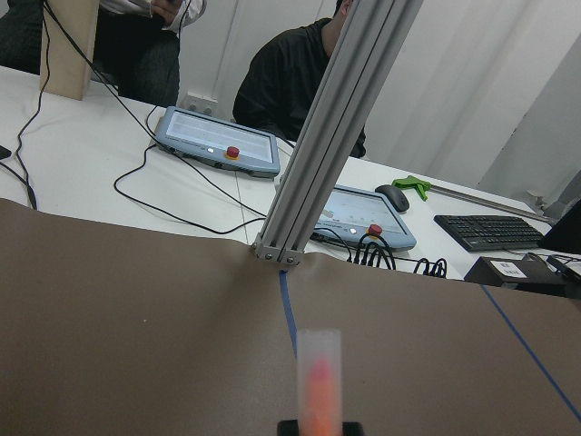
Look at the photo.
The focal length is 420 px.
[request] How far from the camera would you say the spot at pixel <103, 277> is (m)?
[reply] about 0.470 m
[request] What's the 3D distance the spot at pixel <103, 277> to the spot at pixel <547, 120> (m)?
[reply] about 2.335 m
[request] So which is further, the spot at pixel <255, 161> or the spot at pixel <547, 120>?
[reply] the spot at pixel <547, 120>
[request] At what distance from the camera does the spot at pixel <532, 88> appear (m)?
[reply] about 2.086 m
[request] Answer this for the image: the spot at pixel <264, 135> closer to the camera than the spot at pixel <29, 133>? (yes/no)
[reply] no
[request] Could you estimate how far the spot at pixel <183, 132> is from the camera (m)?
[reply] about 1.017 m
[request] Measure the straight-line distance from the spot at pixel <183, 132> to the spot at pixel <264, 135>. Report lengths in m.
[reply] about 0.241 m
